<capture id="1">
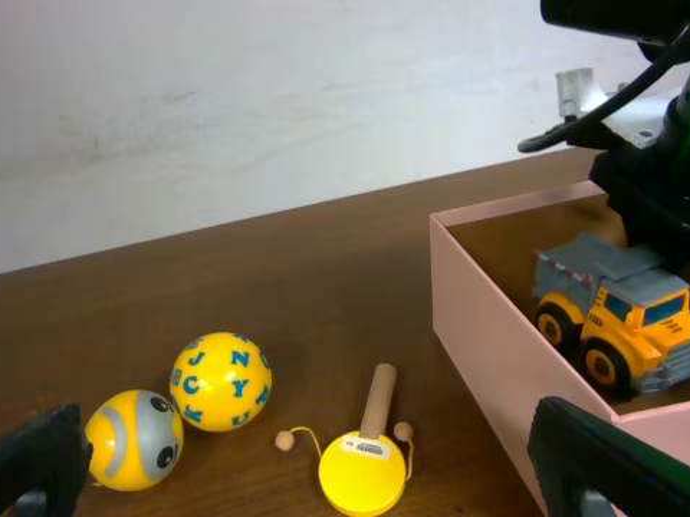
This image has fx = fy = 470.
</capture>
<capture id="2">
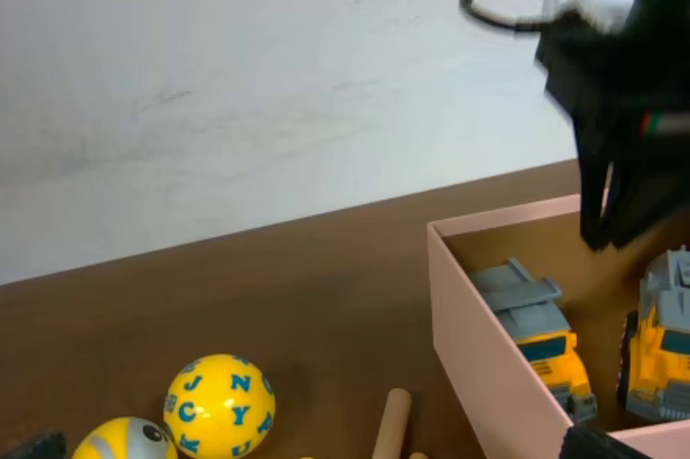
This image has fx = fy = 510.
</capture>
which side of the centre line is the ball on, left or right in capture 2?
left

